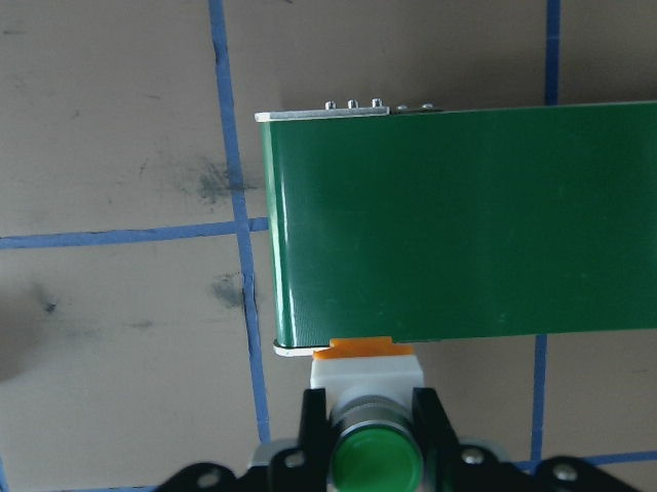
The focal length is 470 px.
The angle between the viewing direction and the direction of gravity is 13 degrees.
